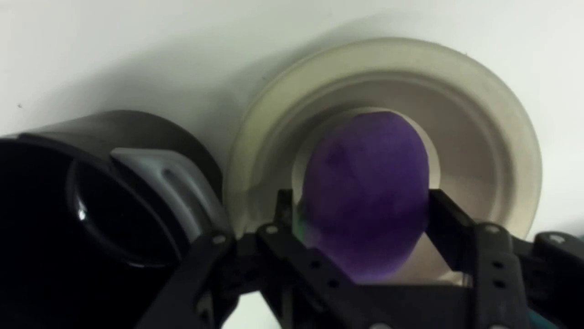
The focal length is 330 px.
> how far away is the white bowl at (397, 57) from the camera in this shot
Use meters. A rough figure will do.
0.15 meters
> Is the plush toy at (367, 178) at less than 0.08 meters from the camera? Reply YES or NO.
NO
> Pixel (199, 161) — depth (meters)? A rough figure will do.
0.18 meters
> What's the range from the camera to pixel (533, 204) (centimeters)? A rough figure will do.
17 centimeters
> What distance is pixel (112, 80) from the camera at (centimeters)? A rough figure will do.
19 centimeters
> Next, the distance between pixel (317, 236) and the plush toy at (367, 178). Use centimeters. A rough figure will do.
3 centimeters
